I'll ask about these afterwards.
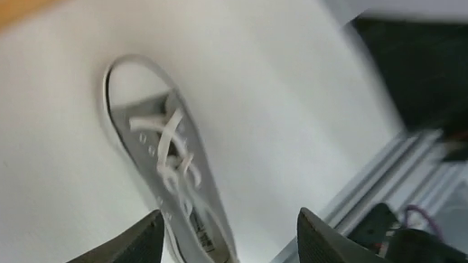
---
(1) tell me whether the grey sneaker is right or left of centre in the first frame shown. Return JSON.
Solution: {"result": "left"}
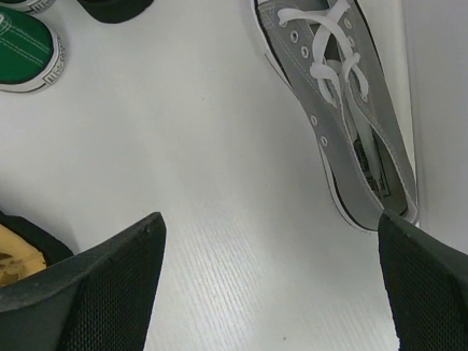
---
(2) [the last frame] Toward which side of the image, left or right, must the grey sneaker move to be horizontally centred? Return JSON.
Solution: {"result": "left"}
